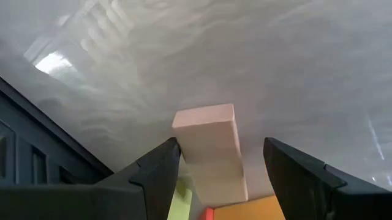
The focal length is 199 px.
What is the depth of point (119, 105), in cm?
11.3
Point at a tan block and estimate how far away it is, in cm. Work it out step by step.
Location: (211, 149)
Edges: (185, 160), (240, 151)
Apparent span = √((240 − 185)² + (160 − 151)²) = 56 px
True span ≈ 3.0 cm
Depth = focal length × true span / apparent span = 199 × 3.0 / 56 = 10.7 cm
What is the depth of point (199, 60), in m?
0.09
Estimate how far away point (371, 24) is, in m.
0.08
